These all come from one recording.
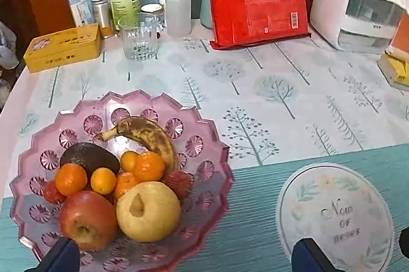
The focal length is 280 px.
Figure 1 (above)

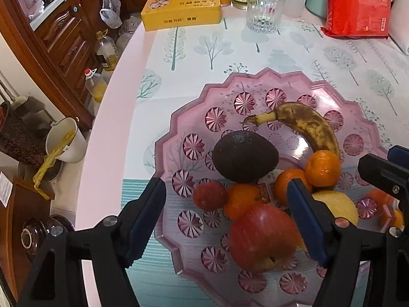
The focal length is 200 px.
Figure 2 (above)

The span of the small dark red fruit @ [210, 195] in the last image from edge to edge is 3.5 centimetres.
